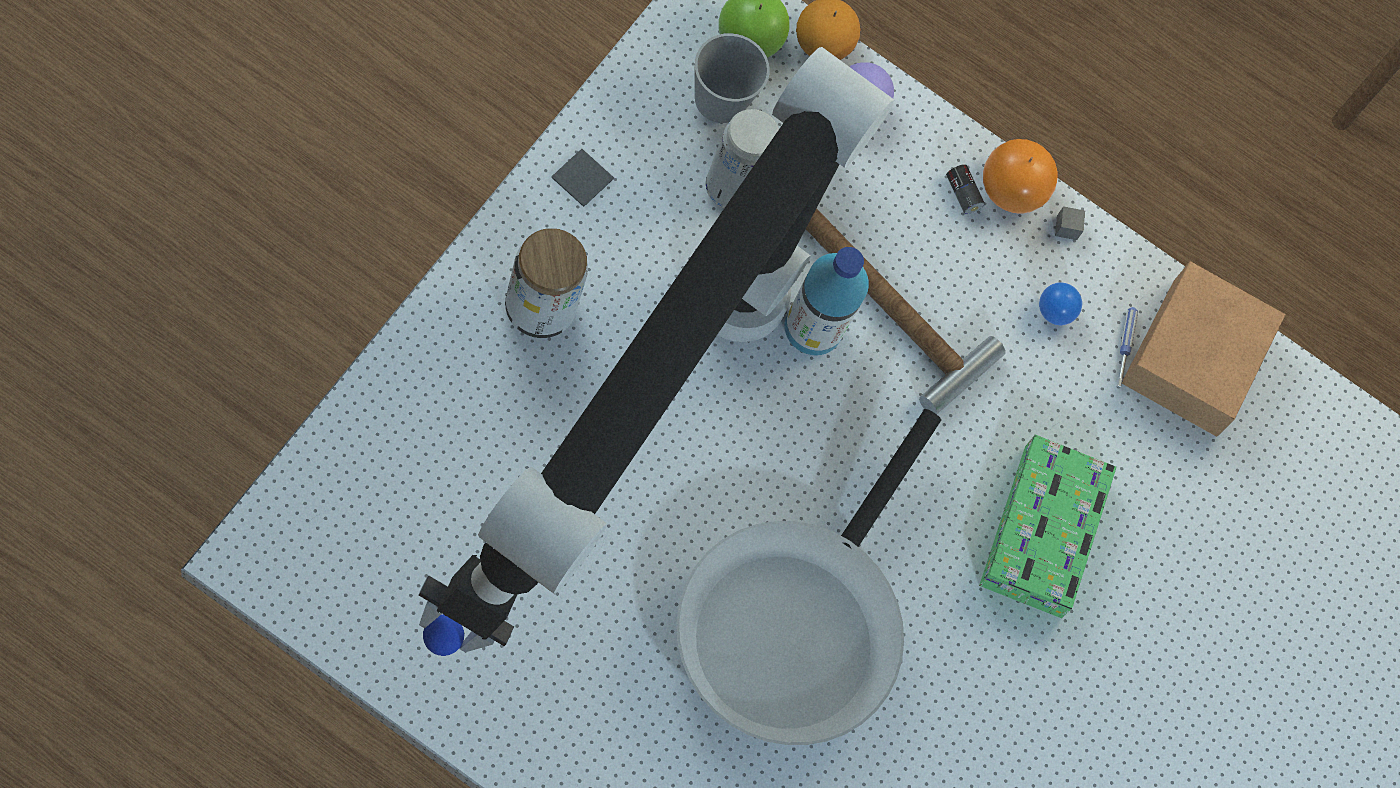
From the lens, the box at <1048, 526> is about 284 cm away.
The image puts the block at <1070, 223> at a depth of 299 cm.
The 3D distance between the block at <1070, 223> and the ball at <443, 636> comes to 90 cm.
